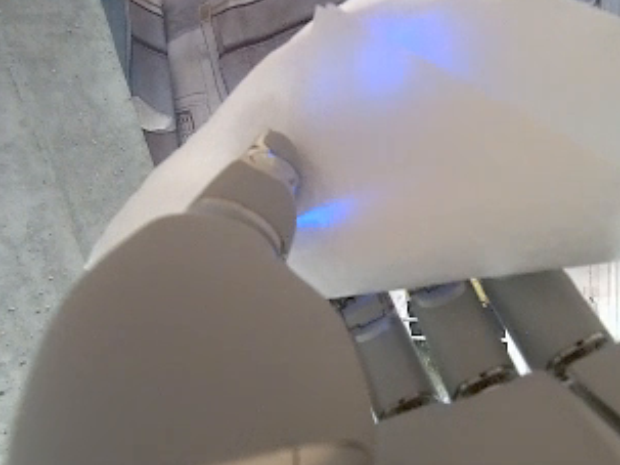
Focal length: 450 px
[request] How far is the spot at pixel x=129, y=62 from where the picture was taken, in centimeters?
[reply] 88.8cm
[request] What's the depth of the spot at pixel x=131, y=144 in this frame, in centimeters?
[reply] 93.8cm
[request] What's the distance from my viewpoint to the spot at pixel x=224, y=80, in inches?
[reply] 32.1in
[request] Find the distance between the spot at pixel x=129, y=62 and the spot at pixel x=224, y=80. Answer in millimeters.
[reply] 199mm
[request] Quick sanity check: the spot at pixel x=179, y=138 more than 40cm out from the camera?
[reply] Yes
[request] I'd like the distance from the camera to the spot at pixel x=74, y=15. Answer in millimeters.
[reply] 859mm
